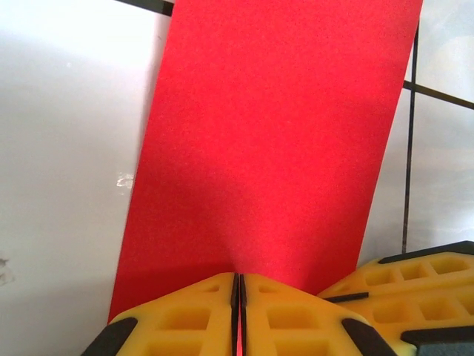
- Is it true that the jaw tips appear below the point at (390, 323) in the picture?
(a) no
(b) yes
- a
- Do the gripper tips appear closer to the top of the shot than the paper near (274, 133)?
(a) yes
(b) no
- b
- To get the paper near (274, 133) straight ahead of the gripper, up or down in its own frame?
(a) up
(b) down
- a
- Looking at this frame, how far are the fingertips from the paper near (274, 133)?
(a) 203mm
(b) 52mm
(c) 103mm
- b
